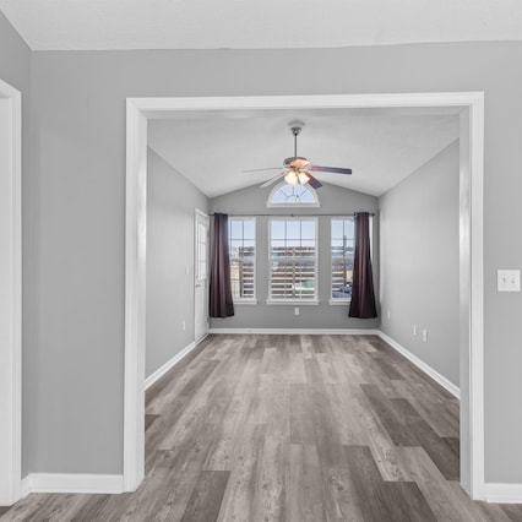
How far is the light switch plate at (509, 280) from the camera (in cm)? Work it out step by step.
Opposite edges: (496, 281), (521, 281)
True size ≈ 12.8 cm
Size in the image = 521 − 496 = 25 px
Focal length ≈ 390 px
Distance from the camera = focal length × true size / size in the image = 390 × 12.8 / 25 = 199.7 cm
